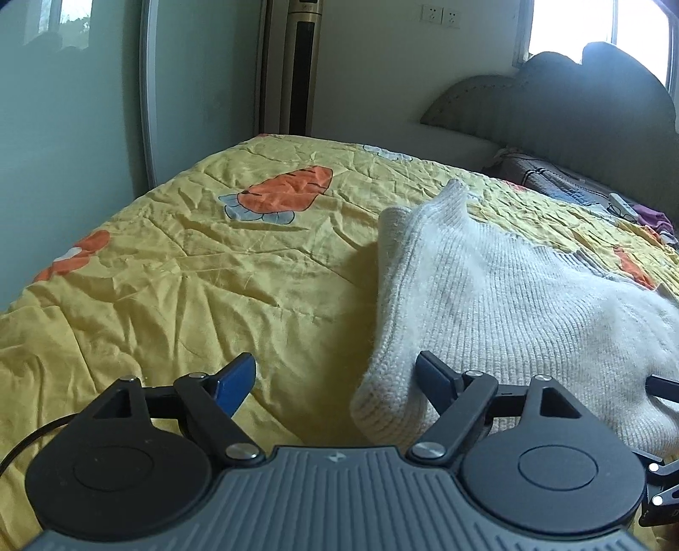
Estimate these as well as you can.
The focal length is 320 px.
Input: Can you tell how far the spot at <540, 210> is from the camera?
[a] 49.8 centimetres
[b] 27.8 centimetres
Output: [a]
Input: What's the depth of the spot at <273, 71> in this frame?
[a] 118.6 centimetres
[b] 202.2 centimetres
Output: [a]
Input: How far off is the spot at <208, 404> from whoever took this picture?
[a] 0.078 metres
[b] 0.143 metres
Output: [a]
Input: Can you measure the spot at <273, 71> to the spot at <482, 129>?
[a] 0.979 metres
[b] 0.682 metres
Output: [a]
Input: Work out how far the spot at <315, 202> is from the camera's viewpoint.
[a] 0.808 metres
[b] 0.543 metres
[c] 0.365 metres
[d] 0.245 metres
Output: [c]
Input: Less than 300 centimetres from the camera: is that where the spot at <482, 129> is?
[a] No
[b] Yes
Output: [b]
